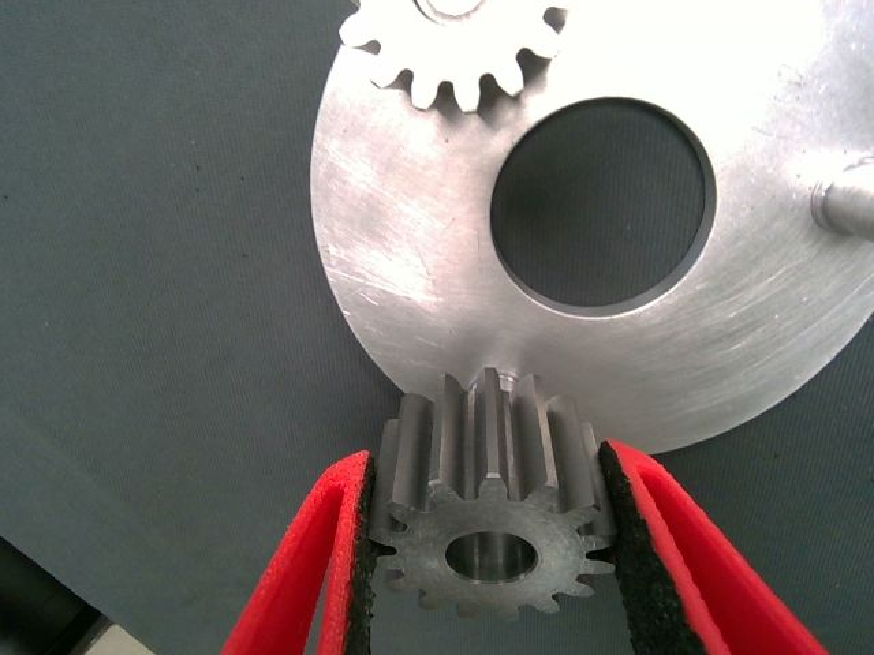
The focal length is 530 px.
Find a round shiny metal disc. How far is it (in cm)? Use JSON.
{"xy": [766, 82], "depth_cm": 10.9}
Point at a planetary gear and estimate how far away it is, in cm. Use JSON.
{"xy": [489, 512], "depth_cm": 8.3}
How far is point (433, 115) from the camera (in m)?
0.119
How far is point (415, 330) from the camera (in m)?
0.142
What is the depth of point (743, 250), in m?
0.123
